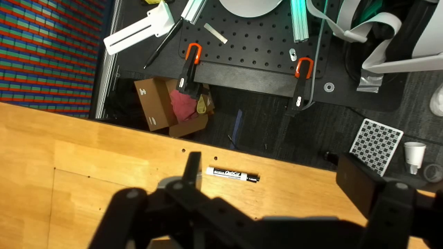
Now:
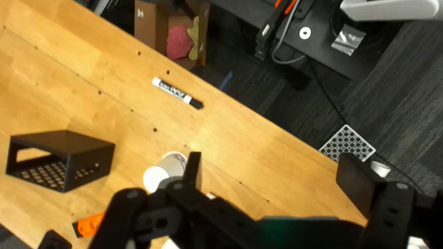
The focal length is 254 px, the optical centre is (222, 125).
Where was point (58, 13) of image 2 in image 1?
[99, 140]
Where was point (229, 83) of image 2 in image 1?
[242, 121]
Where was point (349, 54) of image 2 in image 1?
[376, 91]
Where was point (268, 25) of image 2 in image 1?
[299, 97]
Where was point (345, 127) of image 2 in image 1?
[365, 121]
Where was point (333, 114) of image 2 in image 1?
[349, 114]
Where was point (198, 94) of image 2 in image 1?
[251, 168]
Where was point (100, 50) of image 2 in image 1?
[147, 159]
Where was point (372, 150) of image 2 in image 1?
[400, 133]
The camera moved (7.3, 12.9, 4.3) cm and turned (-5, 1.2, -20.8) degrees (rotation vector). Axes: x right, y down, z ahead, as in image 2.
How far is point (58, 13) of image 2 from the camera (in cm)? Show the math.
Same point in image 1: (99, 140)
Lens distortion: small
With the camera's turn undone = (99, 140) rotated by (5, -1.2, 20.8) degrees = (98, 72)
Parallax in y = 72 - 13 = 59 px
Pixels from centre = 72 - 125 = -53 px
Depth = (focal length · move down - pixels from centre · move ahead) / parallax = (254 · 12.9 - (-53) · 4.3) / 59 = (3276.6 - (-227.9)) / 59 = 3504.5 / 59 = 59.4 cm
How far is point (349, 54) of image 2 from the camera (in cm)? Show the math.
Same point in image 1: (376, 91)
Lens distortion: small
With the camera's turn undone = (376, 91) rotated by (5, -1.2, 20.8) degrees = (376, 125)
Parallax in y = 125 - 54 = 71 px
Pixels from centre = 125 - 125 = 0 px
Depth = (focal length · move down - pixels from centre · move ahead) / parallax = (254 · 12.9 - 0 · 4.3) / 71 = (3276.6 - 0) / 71 = 3276.6 / 71 = 46.1 cm
